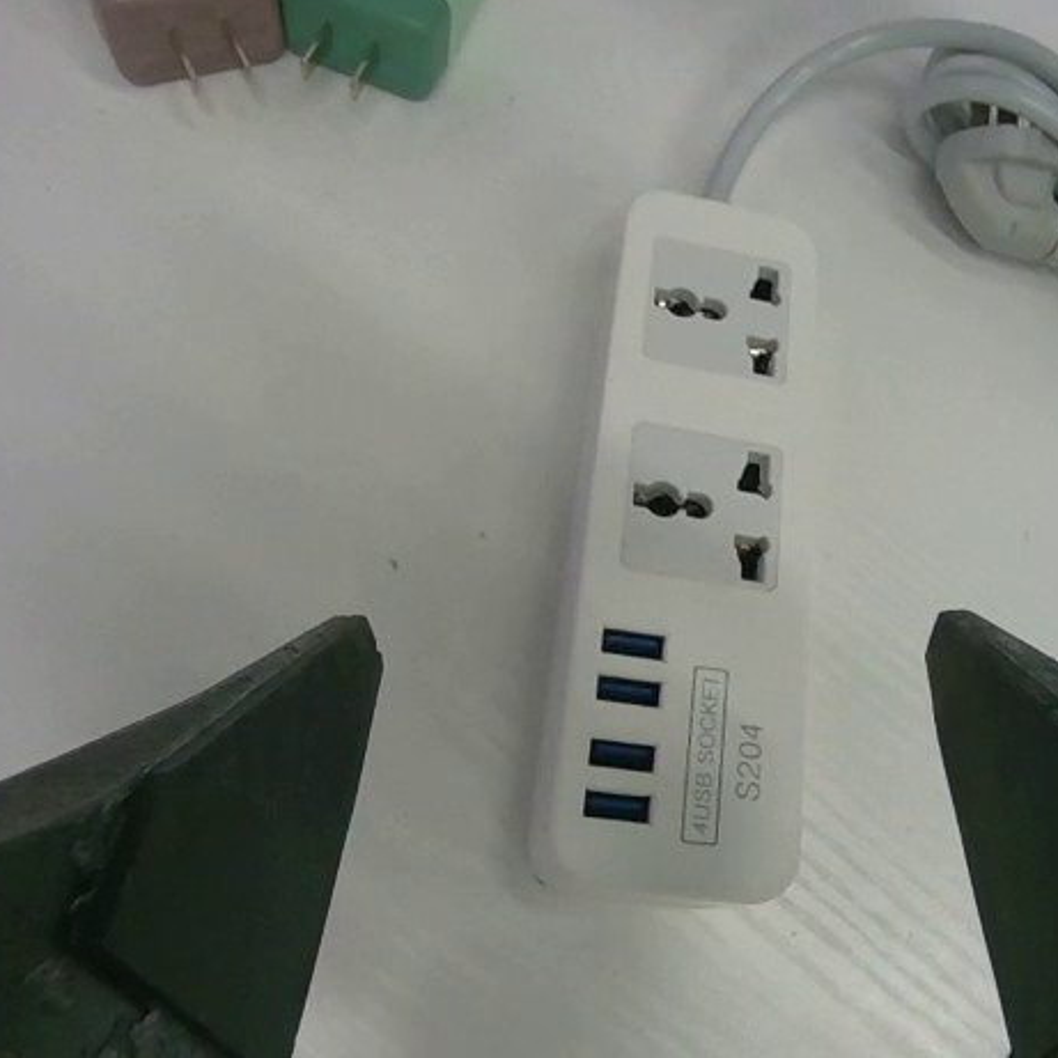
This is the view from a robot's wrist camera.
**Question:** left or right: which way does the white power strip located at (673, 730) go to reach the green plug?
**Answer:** left

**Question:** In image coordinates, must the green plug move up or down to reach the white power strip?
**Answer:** down

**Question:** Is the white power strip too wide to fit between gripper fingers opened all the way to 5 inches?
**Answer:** no

